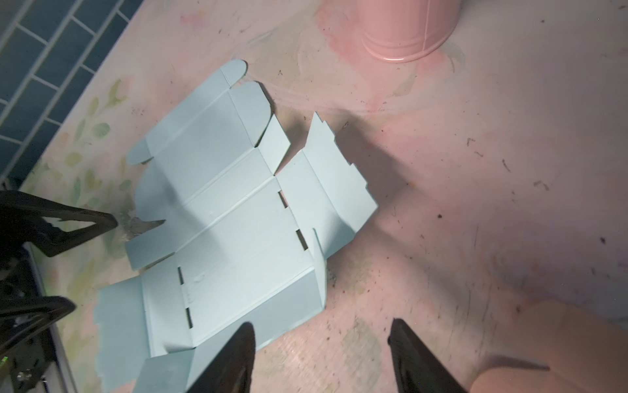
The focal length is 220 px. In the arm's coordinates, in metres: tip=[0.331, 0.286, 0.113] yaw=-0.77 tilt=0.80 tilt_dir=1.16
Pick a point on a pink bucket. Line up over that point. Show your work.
Pink bucket: pixel (406, 28)
Where the gripper would land: (358, 302)
Offset right in the picture ≈ 0.058 m
Offset up in the picture ≈ 0.207 m
Picture right, in the arm's axes = (cos(yaw), sin(yaw)) = (cos(-0.77), sin(-0.77)) = (0.718, -0.696)
Picture up, in the arm's axes = (-sin(yaw), cos(yaw)) = (0.696, 0.718)
Move = offset right × picture right + offset up × picture up = 0.058 × (0.718, -0.696) + 0.207 × (0.696, 0.718) = (0.186, 0.108) m
Target = tip + move = (0.331, 0.286) + (0.186, 0.108) = (0.517, 0.394) m
Distance to move = √(0.186² + 0.108²) = 0.215 m
Already lined up (within 0.02 m)? 0.215 ≥ 0.02, so no
